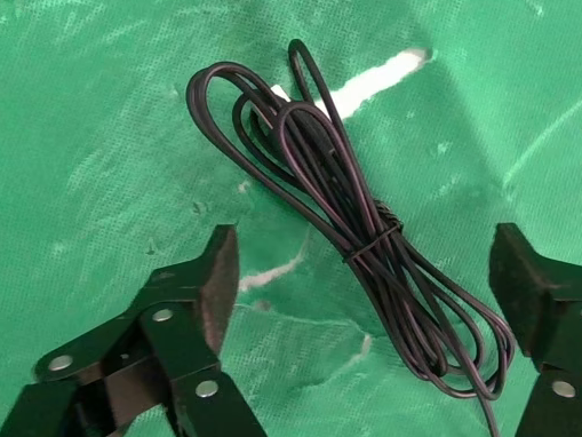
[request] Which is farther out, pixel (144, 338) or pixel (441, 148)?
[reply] pixel (441, 148)
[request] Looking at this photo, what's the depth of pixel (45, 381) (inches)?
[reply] 4
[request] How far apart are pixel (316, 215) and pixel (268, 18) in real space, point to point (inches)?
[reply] 2
